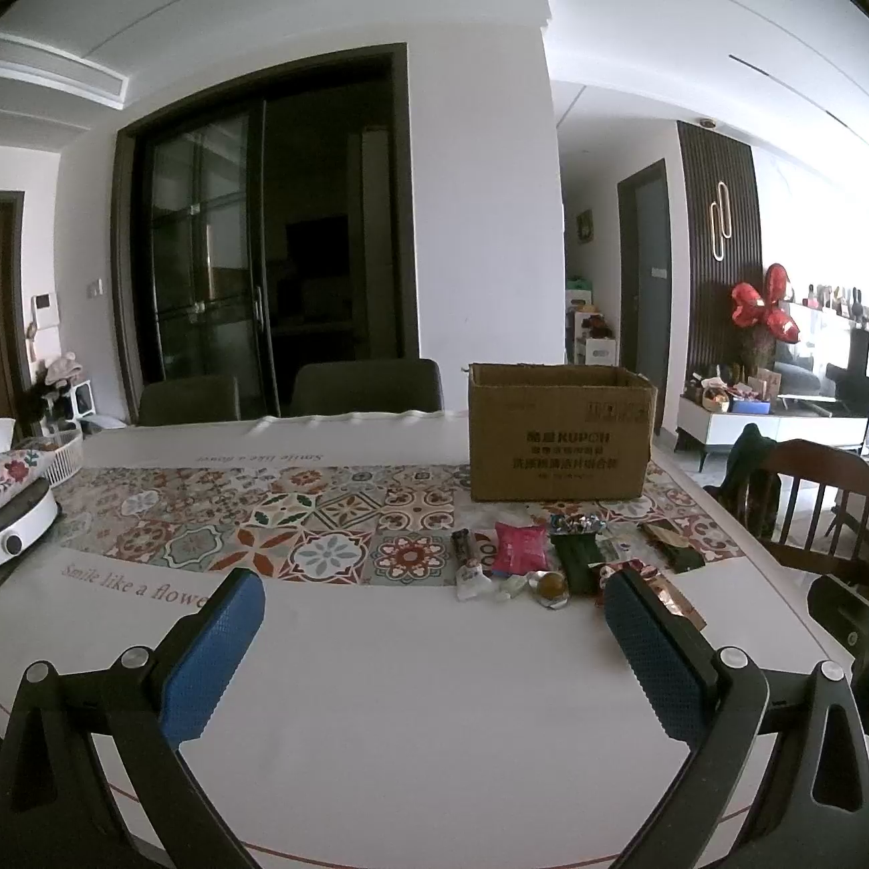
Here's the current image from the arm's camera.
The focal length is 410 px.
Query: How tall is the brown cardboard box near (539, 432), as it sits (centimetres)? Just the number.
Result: 15.2
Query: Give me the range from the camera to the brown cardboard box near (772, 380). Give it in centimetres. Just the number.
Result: 201.0
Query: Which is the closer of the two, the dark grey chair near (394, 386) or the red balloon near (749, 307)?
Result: dark grey chair
